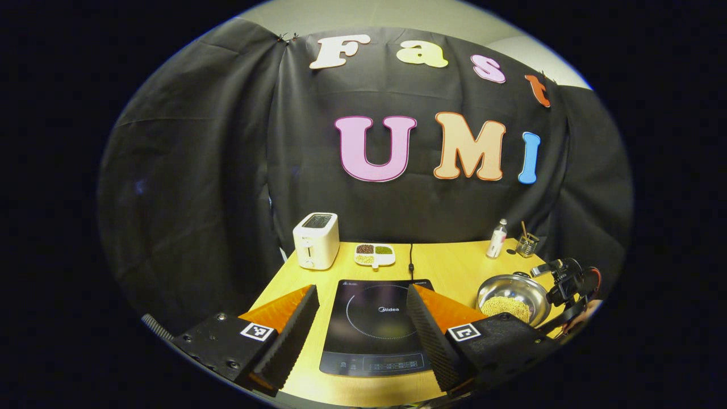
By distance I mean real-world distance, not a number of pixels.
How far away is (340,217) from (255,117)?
0.625m

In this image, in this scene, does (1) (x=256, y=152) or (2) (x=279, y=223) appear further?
(2) (x=279, y=223)

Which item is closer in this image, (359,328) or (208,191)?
(359,328)

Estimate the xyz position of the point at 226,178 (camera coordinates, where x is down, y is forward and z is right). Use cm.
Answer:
(-12.6, 52.7, -50.9)

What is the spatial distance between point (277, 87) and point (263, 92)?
7.7 centimetres

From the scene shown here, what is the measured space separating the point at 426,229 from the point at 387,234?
175mm

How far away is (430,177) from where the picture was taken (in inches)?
26.19

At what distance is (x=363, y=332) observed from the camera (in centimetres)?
29.5

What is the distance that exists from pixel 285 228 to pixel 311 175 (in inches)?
12.22

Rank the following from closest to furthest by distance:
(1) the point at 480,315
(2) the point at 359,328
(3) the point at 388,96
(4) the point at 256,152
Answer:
(1) the point at 480,315
(2) the point at 359,328
(3) the point at 388,96
(4) the point at 256,152

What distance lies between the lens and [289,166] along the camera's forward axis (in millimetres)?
708

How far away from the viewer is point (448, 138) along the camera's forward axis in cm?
58.3

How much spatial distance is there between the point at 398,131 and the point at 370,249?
535 millimetres

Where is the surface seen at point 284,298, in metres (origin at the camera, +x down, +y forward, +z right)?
(0.074, 0.108, -0.057)

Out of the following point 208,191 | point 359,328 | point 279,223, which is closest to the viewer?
point 359,328

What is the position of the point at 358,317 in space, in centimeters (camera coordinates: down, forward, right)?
(27.4, 33.8, -1.0)

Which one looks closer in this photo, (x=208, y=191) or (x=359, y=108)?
(x=208, y=191)

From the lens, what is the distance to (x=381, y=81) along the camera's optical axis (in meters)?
0.547

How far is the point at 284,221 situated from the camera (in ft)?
2.567

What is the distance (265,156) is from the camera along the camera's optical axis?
0.707m

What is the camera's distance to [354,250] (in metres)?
0.722

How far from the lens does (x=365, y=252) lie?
692mm

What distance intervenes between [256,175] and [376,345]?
31.48 inches
